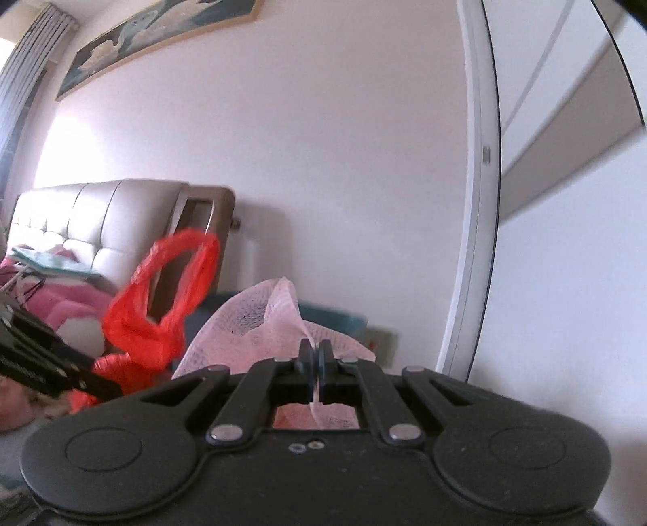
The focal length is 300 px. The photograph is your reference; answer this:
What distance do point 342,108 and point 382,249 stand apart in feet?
1.154

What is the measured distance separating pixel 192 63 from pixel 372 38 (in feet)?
1.931

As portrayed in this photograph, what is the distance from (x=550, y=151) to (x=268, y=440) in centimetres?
42.1

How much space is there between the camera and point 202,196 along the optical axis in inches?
25.60

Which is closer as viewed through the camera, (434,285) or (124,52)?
(434,285)

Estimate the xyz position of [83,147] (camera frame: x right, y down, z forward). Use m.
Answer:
(-1.015, -0.554, 0.914)

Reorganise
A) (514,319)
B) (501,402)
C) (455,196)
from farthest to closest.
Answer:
(455,196), (514,319), (501,402)

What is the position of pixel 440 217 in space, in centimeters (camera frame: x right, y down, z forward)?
(25.7, -12.0, 57.8)

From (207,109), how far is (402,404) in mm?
910

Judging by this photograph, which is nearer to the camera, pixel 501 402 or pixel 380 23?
pixel 501 402

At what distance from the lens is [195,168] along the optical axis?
0.743m

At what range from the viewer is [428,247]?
58.5 cm

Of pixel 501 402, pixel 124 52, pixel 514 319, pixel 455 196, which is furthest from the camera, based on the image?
pixel 124 52

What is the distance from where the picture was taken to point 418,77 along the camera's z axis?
0.577 metres

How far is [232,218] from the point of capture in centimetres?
65.8

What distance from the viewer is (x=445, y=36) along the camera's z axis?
543 mm

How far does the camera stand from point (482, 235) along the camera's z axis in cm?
49.7

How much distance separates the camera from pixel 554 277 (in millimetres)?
264

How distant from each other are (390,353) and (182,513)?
61.6 centimetres

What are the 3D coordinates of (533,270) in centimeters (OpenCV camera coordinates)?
(29.2, -0.7, 32.7)

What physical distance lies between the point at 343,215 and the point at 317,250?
9.5 cm

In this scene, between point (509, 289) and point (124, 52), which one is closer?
point (509, 289)

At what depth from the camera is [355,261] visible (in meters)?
0.628
